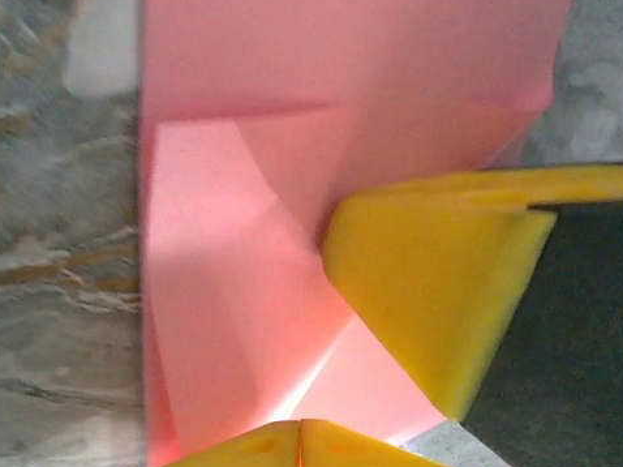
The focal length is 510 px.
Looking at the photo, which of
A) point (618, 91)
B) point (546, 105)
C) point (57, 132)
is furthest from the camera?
point (618, 91)

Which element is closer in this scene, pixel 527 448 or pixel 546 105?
pixel 527 448

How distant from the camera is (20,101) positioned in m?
0.061

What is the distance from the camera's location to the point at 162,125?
7.3 cm

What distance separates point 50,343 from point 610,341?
82 mm

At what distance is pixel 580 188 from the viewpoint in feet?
0.280

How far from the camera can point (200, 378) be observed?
3.82 inches

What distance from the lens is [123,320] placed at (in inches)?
3.22

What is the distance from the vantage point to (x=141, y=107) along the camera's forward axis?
7.0 cm

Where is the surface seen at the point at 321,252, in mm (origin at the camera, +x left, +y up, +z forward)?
(-2, -4, 100)

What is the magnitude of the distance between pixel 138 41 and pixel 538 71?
94 mm

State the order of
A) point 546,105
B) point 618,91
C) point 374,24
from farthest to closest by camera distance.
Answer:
point 618,91 > point 546,105 > point 374,24

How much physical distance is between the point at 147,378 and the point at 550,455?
0.221 feet

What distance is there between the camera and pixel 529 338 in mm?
74

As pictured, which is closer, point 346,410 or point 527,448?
point 527,448

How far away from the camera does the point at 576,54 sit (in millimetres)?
129

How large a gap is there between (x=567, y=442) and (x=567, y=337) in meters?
0.017

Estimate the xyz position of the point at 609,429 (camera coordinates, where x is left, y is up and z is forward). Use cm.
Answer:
(-4.4, -2.9, 7.5)

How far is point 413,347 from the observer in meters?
0.083

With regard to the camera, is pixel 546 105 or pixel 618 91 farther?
pixel 618 91

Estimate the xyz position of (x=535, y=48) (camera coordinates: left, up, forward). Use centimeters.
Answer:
(-5.0, 4.1, 11.8)

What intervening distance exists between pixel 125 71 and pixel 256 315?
5.1 centimetres

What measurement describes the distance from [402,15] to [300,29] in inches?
0.85
